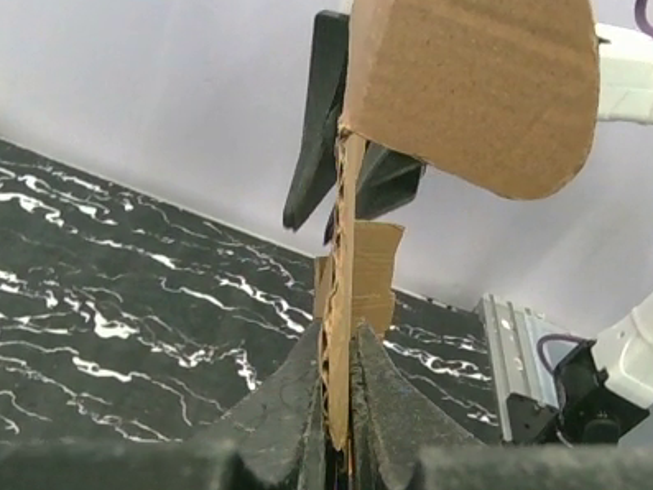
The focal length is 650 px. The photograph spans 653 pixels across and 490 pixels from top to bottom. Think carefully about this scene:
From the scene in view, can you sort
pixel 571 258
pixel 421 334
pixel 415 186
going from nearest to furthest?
pixel 415 186 < pixel 421 334 < pixel 571 258

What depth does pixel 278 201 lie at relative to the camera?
840 millimetres

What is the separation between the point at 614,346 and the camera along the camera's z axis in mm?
560

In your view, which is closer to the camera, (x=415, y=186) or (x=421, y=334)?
(x=415, y=186)

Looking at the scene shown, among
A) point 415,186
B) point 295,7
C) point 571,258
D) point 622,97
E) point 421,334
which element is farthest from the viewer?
point 571,258

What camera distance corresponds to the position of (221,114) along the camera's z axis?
790 mm

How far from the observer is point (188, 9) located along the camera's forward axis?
0.734m

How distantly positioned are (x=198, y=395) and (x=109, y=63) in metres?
0.427

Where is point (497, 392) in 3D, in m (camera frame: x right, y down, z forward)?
(0.200, 0.171, 0.740)

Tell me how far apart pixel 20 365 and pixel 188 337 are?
0.499 feet

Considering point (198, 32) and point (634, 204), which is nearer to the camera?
point (198, 32)

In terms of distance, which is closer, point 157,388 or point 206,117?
point 157,388

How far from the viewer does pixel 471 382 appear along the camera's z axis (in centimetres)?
74.1

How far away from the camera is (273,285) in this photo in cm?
75.1

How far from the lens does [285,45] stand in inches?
29.15

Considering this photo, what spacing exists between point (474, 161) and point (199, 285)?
615 mm

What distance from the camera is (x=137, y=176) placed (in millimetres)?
829

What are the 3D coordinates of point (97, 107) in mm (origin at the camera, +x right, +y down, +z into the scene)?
(-282, -169, 806)

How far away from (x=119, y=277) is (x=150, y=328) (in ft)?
0.255

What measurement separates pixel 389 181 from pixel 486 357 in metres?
0.480

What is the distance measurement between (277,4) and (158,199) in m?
0.275

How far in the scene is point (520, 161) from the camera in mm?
113

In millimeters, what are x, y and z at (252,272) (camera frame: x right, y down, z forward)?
(-86, 32, 758)
